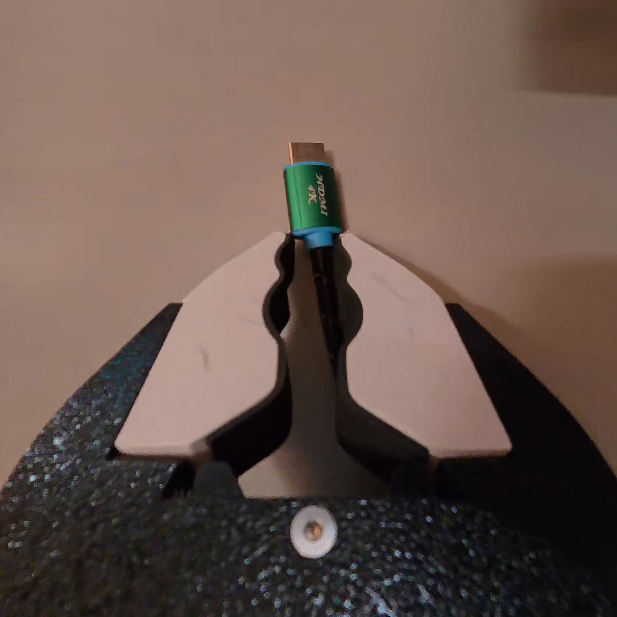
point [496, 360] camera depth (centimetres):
8
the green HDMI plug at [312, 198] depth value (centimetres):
14
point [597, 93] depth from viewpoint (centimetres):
12
